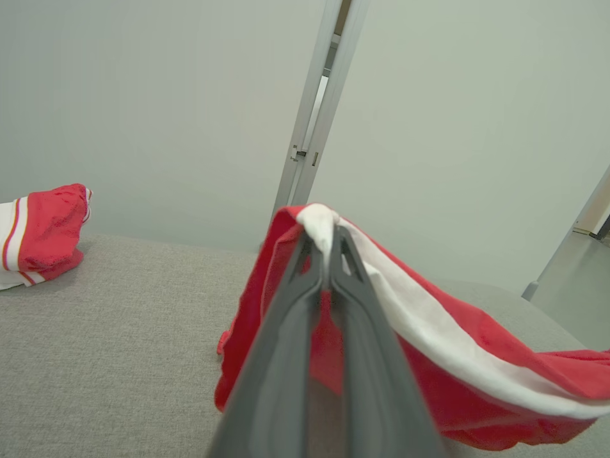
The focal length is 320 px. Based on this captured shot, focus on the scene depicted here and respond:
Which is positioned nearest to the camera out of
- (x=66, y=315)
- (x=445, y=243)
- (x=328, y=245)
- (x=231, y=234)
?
(x=328, y=245)

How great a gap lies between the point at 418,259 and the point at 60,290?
2.883ft

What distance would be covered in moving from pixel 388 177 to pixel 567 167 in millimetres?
602

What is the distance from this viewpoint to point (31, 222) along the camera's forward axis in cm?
33.0

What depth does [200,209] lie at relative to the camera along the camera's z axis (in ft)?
2.52

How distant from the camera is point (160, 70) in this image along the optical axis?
24.24 inches

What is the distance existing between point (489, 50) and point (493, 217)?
48.2 centimetres

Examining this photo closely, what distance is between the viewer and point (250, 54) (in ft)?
2.08

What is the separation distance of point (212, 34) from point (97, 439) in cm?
65.5

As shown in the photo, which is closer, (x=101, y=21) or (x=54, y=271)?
(x=54, y=271)

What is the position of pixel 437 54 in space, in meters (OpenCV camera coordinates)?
(0.306, -0.404, 0.692)

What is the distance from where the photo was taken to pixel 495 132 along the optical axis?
812mm

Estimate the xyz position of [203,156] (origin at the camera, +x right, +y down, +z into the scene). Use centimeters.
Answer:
(-23.0, -16.5, 71.2)

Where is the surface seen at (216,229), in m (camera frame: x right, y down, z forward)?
(-0.224, 0.000, 0.802)

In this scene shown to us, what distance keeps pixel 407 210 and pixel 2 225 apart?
81.8 cm

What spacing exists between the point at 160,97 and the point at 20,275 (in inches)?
17.80

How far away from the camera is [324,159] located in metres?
0.76

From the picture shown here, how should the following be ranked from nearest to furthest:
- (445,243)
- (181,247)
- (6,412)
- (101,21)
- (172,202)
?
(6,412) < (181,247) < (101,21) < (172,202) < (445,243)

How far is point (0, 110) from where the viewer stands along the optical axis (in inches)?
23.40

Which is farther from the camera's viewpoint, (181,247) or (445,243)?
(445,243)

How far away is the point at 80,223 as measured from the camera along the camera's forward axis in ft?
1.25

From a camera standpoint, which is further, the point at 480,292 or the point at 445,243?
the point at 445,243

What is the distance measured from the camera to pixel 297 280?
0.08 m
